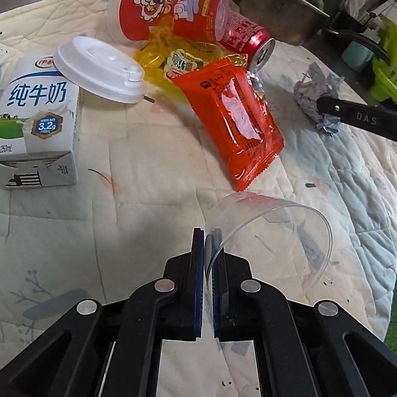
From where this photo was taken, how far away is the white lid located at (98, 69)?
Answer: 164 mm
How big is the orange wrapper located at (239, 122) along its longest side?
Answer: 103 mm
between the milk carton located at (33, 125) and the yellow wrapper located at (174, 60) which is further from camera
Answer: the yellow wrapper
